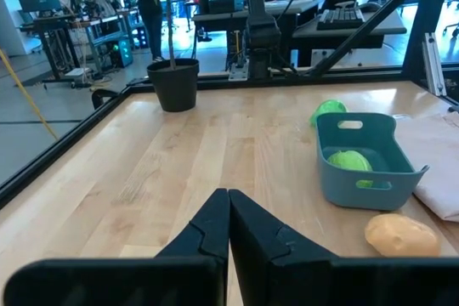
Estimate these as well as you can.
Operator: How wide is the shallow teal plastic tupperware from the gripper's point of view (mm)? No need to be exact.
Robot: 110 mm
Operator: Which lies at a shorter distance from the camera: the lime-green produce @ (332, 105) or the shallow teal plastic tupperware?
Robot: the shallow teal plastic tupperware
